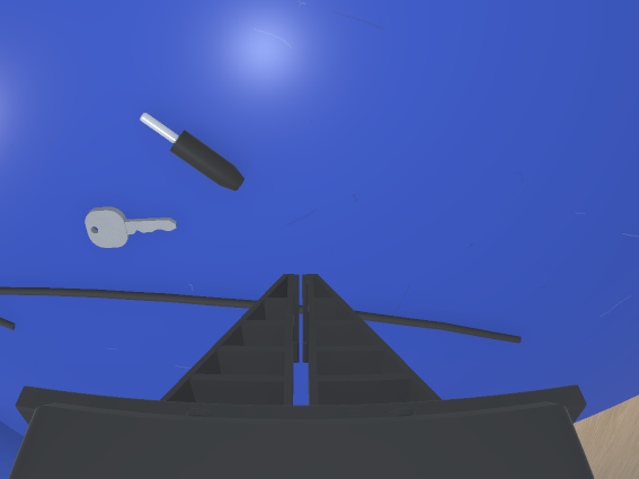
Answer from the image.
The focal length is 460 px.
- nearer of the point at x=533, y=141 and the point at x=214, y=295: the point at x=533, y=141
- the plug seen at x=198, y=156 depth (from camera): 177 mm
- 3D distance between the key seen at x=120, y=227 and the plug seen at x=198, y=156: 58 mm
